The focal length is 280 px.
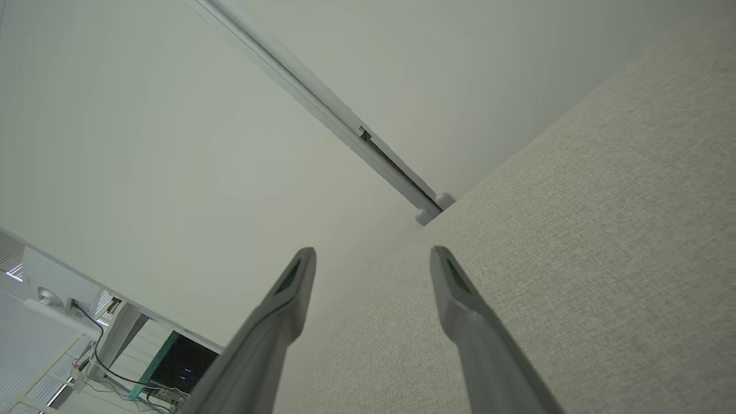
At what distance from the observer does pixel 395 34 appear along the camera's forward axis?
22.18 inches

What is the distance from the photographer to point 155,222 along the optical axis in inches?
32.56

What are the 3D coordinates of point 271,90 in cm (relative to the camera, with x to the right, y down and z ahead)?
(-21.3, -26.1, 63.6)

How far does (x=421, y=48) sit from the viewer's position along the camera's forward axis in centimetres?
57.1

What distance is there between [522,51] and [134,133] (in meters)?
0.912

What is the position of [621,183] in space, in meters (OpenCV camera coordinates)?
(0.191, -0.017, 0.208)

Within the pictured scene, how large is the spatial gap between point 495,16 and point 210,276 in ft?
3.364

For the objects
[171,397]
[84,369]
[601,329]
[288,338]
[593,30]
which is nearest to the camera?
[288,338]

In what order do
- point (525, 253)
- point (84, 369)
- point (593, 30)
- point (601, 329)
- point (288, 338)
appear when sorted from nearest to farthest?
point (288, 338), point (601, 329), point (525, 253), point (593, 30), point (84, 369)

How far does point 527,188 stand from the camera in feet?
0.958

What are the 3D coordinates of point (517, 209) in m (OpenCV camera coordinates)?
(0.150, 0.003, 0.282)

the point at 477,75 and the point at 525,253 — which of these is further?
the point at 477,75

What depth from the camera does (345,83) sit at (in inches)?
24.23

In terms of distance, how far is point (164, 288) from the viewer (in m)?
0.951

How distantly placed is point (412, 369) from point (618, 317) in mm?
160

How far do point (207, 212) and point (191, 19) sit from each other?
1.543 feet

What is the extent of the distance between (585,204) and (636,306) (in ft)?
0.303

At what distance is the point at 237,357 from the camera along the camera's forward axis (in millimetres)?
64

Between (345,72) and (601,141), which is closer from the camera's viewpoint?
(601,141)

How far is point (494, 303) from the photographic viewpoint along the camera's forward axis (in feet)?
0.751

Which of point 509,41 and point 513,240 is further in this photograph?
point 509,41

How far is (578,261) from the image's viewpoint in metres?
0.197

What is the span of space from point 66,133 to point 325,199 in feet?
2.271
